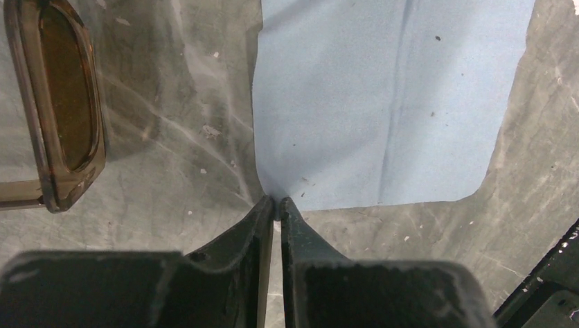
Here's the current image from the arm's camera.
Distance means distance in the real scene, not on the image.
The estimated distance from point 402,182 to point 494,222 is 0.081 metres.
Looking through the camera, point 209,111 is about 0.131 metres away.
Point 494,222 appears at a camera distance of 0.191 metres.
Depth comparison of point 325,25 and point 411,247: the farther is point 411,247.
Point 386,165 lies at a distance from point 110,87 of about 0.133 metres.
Along the camera's viewing axis, point 402,182 is 0.164 metres out.
The depth of point 386,165 exceeds that of point 110,87 by 0.039 metres.
